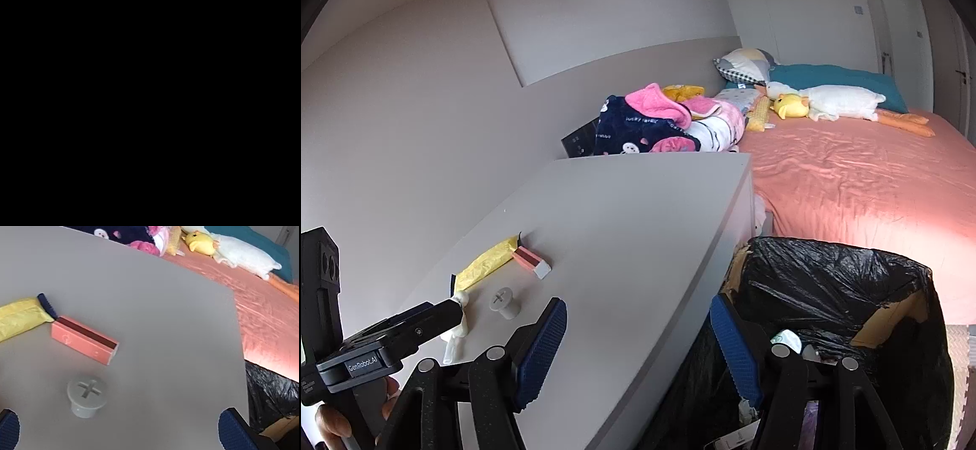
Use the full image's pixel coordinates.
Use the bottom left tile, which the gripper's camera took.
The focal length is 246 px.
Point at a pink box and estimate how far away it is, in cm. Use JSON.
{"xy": [85, 340], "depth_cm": 22.5}
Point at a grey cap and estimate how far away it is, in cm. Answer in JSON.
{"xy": [86, 397], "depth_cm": 17.6}
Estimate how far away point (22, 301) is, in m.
0.235
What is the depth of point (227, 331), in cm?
33.5
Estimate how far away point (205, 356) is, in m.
0.284
